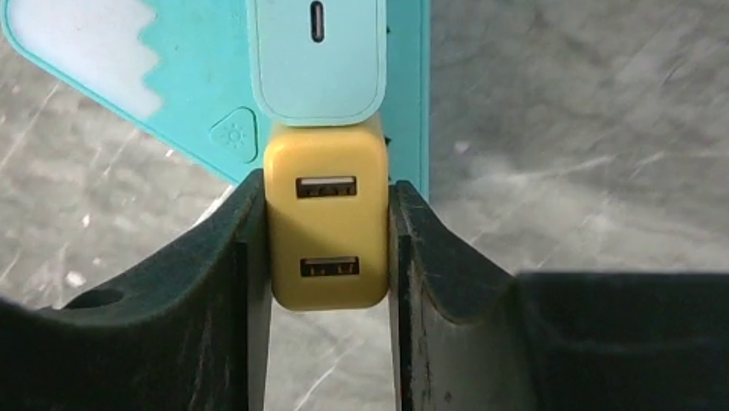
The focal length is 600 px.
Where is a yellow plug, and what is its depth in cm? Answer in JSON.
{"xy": [325, 173], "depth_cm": 12.6}
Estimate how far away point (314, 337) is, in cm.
22.8
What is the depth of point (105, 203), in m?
0.235
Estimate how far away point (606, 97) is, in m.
0.183
